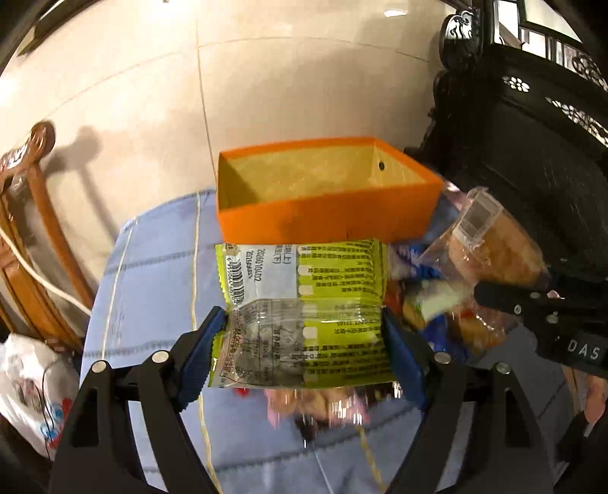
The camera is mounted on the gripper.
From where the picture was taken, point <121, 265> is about 13.3 in away.
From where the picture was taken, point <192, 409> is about 7.6 in away.
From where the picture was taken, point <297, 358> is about 3.7 in away.
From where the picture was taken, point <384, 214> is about 12.4 in away.
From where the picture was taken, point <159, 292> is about 12.0 in away.
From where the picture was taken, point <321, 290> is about 4.1 in away.
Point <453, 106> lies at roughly 13.6 in from the camera.
